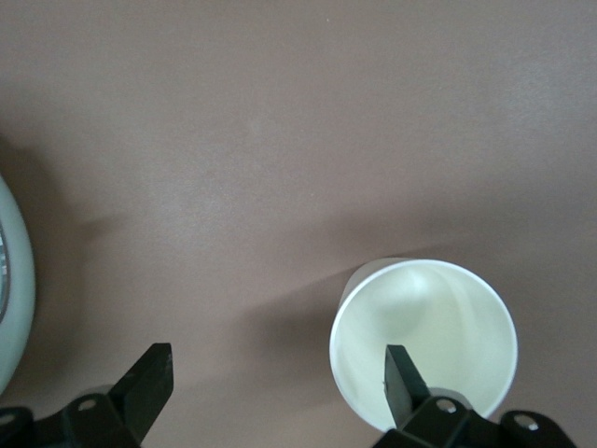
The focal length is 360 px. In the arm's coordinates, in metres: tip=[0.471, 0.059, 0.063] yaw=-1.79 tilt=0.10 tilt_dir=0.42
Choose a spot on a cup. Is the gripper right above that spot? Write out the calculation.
Cup: pixel (430, 307)
Spot straight below the gripper: (292, 322)
Offset right in the image ~ 0.087 m
Offset up in the image ~ 0.011 m
Image right, in the arm's axes = (cos(yaw), sin(yaw)) = (cos(-1.79), sin(-1.79)) = (-0.217, -0.976)
Image up, in the arm's axes = (-sin(yaw), cos(yaw)) = (0.976, -0.217)
Move = offset right * image right + offset up * image up = 0.087 * (-0.217, -0.976) + 0.011 * (0.976, -0.217) = (-0.008, -0.087) m
Target = tip + move = (0.471, 0.059) + (-0.008, -0.087) = (0.463, -0.028) m
Length of the move = sqrt((-0.008)**2 + (-0.087)**2) = 0.087 m
Lined up (within 0.02 m)? 0.087 >= 0.02, so no
